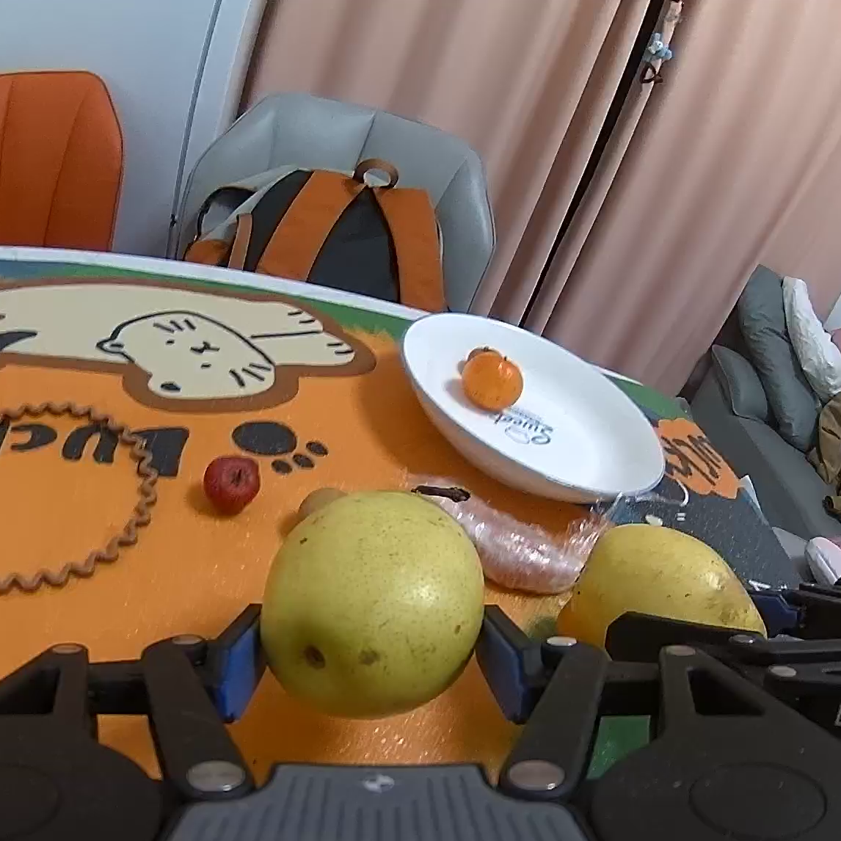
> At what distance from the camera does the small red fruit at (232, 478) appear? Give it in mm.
246
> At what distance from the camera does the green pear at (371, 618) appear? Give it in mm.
116
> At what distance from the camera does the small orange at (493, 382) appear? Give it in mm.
372
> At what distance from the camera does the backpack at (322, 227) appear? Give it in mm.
669
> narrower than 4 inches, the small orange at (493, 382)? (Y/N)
Y
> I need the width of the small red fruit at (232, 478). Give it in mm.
27
